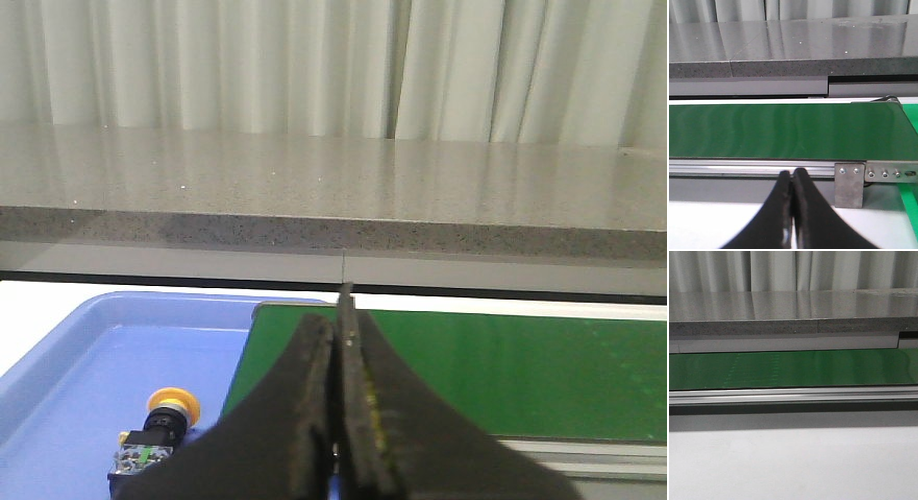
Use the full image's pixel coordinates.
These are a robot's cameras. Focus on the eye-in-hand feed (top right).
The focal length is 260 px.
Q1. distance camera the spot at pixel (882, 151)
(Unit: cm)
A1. 30.8 centimetres, roughly.

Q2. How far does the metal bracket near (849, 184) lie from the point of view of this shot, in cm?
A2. I'd say 30.9 centimetres.

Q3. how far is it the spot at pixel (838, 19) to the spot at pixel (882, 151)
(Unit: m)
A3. The distance is about 0.877 metres.

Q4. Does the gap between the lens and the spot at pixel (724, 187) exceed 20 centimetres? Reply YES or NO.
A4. YES.

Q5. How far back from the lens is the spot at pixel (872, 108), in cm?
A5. The spot at pixel (872, 108) sits about 40.3 centimetres away.

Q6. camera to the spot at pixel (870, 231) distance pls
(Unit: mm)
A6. Maybe 297 millimetres.

